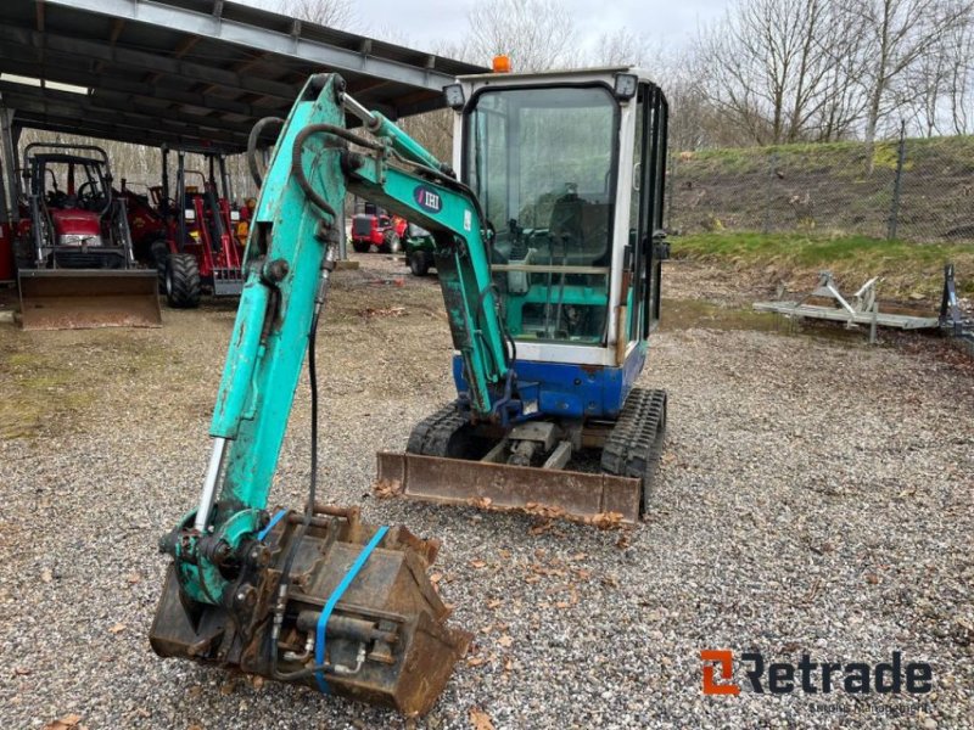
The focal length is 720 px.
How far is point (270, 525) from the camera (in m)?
2.605
